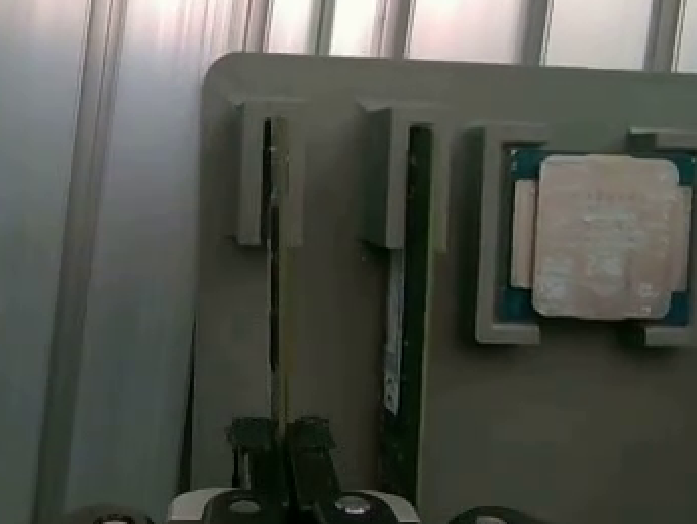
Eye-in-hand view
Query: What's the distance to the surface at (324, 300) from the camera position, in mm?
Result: approximately 221 millimetres
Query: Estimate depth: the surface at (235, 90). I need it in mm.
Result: approximately 211 millimetres
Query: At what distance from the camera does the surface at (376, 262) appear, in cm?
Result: approximately 22 centimetres
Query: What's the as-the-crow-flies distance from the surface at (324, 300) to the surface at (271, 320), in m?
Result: approximately 0.02 metres
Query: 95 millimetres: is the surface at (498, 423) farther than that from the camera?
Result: yes
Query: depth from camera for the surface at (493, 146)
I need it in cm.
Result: approximately 22 centimetres
